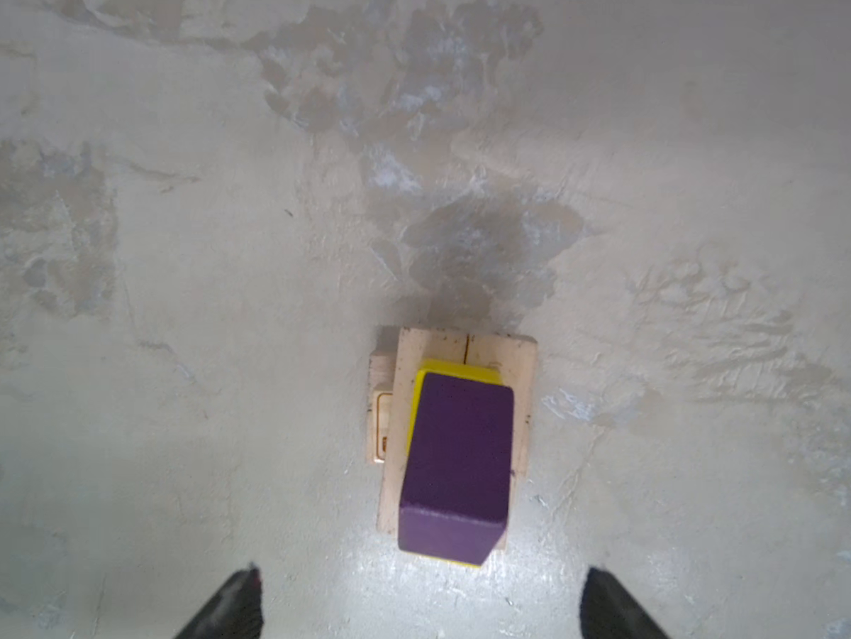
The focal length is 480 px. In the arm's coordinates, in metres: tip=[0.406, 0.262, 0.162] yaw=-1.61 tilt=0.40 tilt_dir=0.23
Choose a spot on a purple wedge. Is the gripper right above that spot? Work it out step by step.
Purple wedge: pixel (457, 459)
Going straight down, the gripper lands at: (430, 521)
Error right in the image: about 0.006 m
Error up in the image: about 0.013 m
Image right, in the arm's axes = (cos(yaw), sin(yaw)) = (cos(-1.61), sin(-1.61)) = (-0.039, -0.999)
Image up, in the arm's axes = (-sin(yaw), cos(yaw)) = (0.999, -0.039)
Move = error right * image right + error up * image up = 0.006 * (-0.039, -0.999) + 0.013 * (0.999, -0.039) = (0.013, -0.007) m
Goal = tip + move = (0.406, 0.262) + (0.013, -0.007) = (0.419, 0.255) m
Distance to move = sqrt(0.013^2 + (-0.007)^2) = 0.015 m
Lined up (within 0.02 m)? 0.015 < 0.02, so yes
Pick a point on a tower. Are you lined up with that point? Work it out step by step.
Tower: pixel (485, 348)
Going straight down, the gripper lands at: (430, 521)
Error right in the image: about 0.015 m
Error up in the image: about 0.039 m
Image right, in the arm's axes = (cos(yaw), sin(yaw)) = (cos(-1.61), sin(-1.61)) = (-0.039, -0.999)
Image up, in the arm's axes = (-sin(yaw), cos(yaw)) = (0.999, -0.039)
Move = error right * image right + error up * image up = 0.015 * (-0.039, -0.999) + 0.039 * (0.999, -0.039) = (0.038, -0.017) m
Goal = tip + move = (0.406, 0.262) + (0.038, -0.017) = (0.444, 0.245) m
Distance to move = sqrt(0.038^2 + (-0.017)^2) = 0.042 m
Lined up (within 0.02 m)? 0.042 >= 0.02, so no
